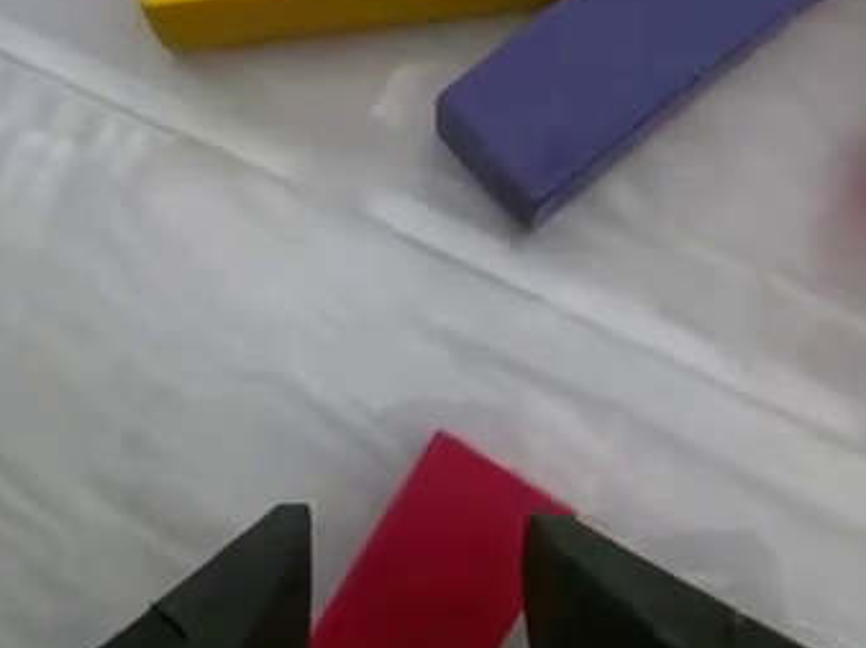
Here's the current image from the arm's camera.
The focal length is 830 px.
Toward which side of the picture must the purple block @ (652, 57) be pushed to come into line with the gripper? left
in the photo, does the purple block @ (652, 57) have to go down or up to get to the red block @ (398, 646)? down
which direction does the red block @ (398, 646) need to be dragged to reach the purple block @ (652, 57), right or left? right
